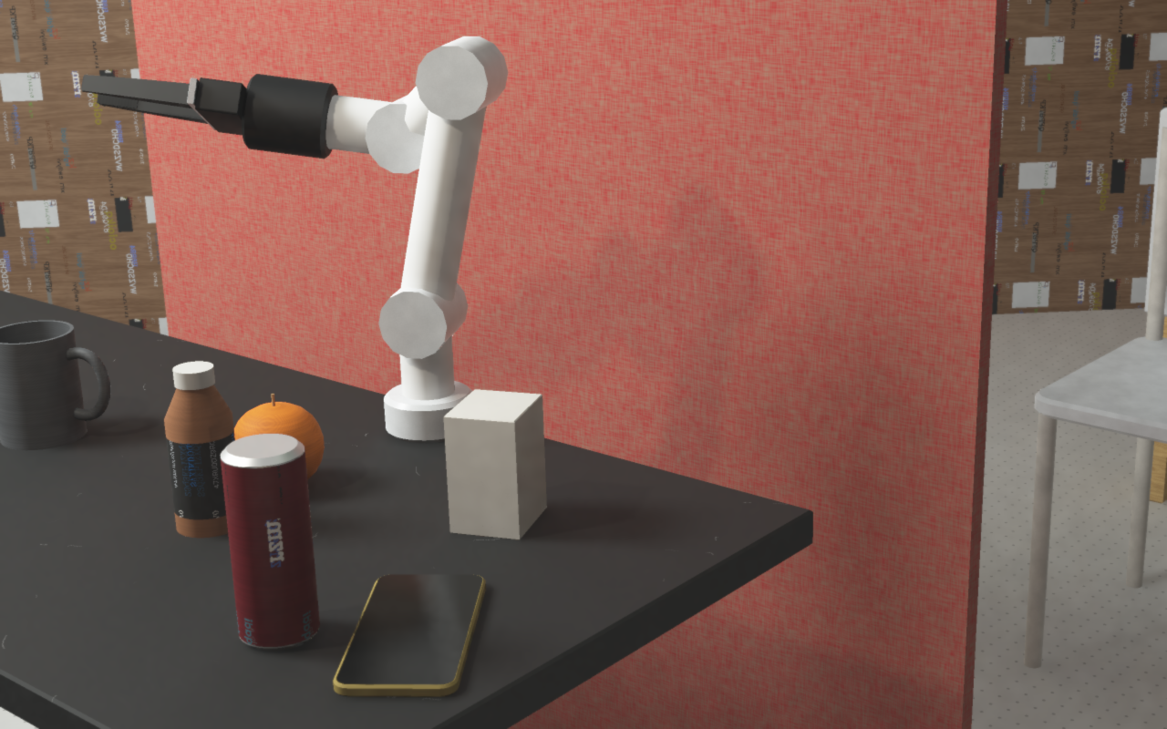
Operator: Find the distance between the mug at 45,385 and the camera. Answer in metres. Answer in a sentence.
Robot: From the viewpoint of this photo, the mug at 45,385 is 1.42 m away.
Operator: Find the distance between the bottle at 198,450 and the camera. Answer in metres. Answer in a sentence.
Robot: From the viewpoint of this photo, the bottle at 198,450 is 1.21 m away.
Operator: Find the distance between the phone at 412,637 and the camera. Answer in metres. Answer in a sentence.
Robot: From the viewpoint of this photo, the phone at 412,637 is 1.05 m away.
